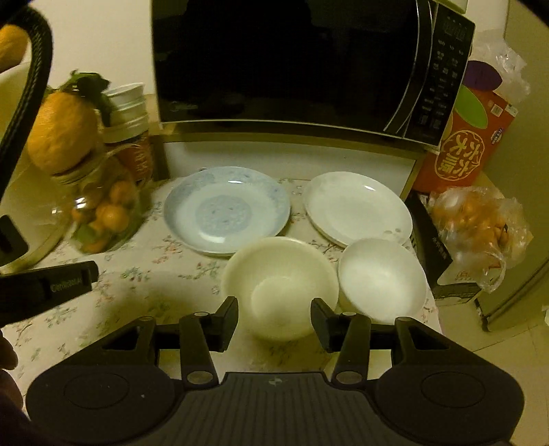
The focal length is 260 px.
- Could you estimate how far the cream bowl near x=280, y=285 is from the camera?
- 28.8 cm
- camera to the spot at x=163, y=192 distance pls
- 37.3 cm
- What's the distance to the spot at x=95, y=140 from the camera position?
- 22.4 cm
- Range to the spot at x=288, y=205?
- 34.5 cm
